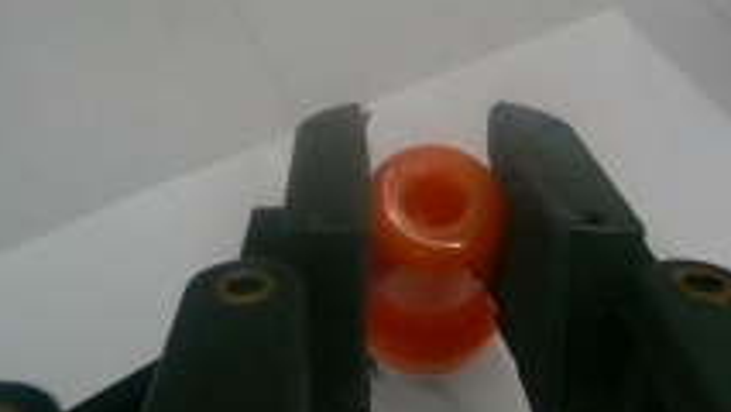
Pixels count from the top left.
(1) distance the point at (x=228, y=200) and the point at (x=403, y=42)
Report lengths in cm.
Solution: About 5.1 cm
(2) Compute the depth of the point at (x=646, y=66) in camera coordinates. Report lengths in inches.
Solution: About 5.9 in
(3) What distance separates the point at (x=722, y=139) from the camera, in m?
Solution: About 0.141 m
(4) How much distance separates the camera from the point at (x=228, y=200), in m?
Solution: About 0.139 m
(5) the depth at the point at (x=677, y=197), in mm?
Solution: About 135 mm
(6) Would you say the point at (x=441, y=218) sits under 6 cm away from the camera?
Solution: No
